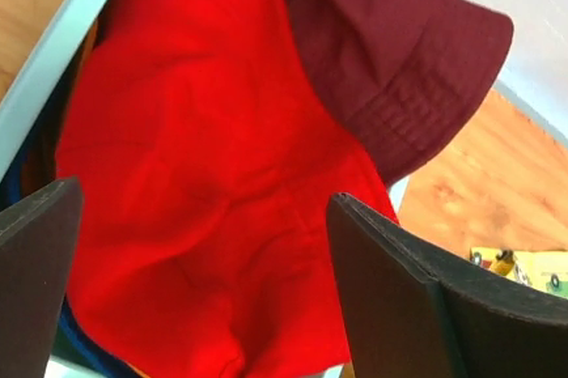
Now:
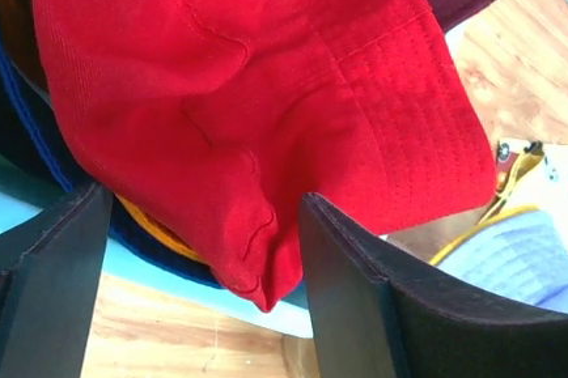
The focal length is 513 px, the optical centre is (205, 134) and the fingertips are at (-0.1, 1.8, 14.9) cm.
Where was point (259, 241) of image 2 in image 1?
[227, 374]
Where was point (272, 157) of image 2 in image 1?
[242, 298]
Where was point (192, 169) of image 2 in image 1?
[172, 319]
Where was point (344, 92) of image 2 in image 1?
[305, 238]
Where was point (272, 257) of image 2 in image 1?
out of view
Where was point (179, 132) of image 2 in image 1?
[163, 284]
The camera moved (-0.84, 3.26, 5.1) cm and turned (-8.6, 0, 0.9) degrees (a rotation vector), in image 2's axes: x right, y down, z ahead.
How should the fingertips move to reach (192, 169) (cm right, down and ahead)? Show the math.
Match in image 1: (172, 319)
Lens distortion: small
Corrected for the turn = (172, 319) rotated by (8.6, 0, -0.9) degrees = (176, 236)
Shift in y = 236 - 169 = 67 px
Pixels from centre = 236 - 134 = 102 px
Depth = (focal length * move down - pixels from centre * move ahead) / shift = (513 * 3.26 - 102 * 5.1) / 67 = (1672.38 - 520.2) / 67 = 1152.18 / 67 = 17.2 cm
Right of the camera = (x - centre x) * depth / focal length = (192 - 205) * 17.2 / 513 = -0.4 cm
Down from the camera = (y - centre y) * depth / focal length = (169 - 134) * 17.2 / 513 = 1.2 cm
From the fingertips = (right, down, depth) - fingertips = (-0.4, 1.2, 17.2) - (-0.1, 1.8, 14.9) = (-0.3, -0.6, 2.3) cm
Would the fingertips close on that exact spot? no
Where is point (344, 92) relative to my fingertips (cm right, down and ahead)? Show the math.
Match in image 1: (305, 238)
Lens distortion: small
Corrected for the turn = (305, 238) rotated by (8.6, 0, -0.9) degrees = (304, 158)
Shift in y = 158 - 92 = 66 px
Pixels from centre = 158 - 134 = 24 px
Depth = (focal length * move down - pixels from centre * move ahead) / shift = (513 * 3.26 - 24 * 5.1) / 66 = (1672.38 - 122.4) / 66 = 1549.98 / 66 = 23.5 cm
Right of the camera = (x - centre x) * depth / focal length = (344 - 205) * 23.5 / 513 = 6.4 cm
Down from the camera = (y - centre y) * depth / focal length = (92 - 134) * 23.5 / 513 = -1.9 cm
From the fingertips = (right, down, depth) - fingertips = (6.4, -1.9, 23.5) - (-0.1, 1.8, 14.9) = (6.5, -3.7, 8.6) cm
Would the fingertips close on that exact spot? no
